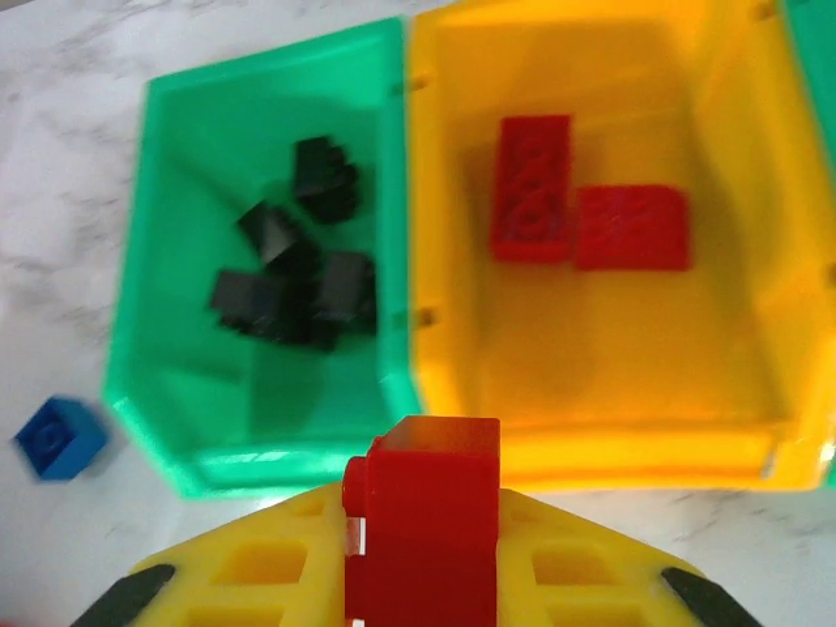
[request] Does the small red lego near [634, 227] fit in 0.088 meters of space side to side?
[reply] yes
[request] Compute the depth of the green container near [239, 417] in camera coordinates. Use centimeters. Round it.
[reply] about 25 centimeters
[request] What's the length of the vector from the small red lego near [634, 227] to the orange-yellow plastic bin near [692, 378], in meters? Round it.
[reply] about 0.06 meters
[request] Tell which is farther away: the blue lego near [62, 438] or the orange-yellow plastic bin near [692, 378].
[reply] the blue lego
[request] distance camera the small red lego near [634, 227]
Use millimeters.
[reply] about 208 millimeters
